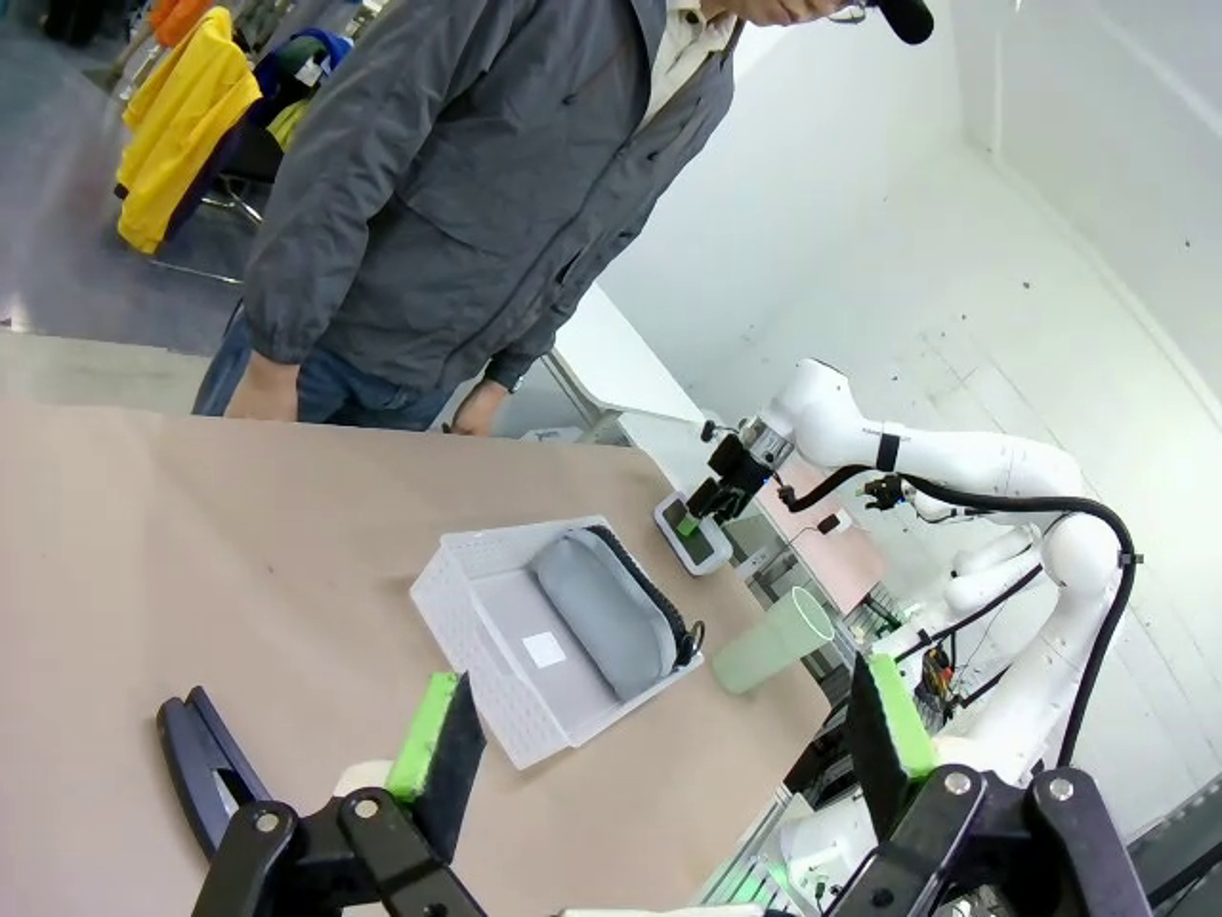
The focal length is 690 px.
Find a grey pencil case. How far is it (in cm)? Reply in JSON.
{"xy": [604, 612], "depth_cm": 69.9}
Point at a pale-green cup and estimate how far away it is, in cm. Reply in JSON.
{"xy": [772, 640], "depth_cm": 89.9}
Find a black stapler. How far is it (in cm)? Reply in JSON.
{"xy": [201, 765], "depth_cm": 33.9}
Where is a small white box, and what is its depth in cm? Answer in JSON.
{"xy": [690, 533], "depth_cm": 108.7}
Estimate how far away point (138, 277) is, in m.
2.057
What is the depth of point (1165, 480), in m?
3.006
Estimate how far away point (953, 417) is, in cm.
370.4
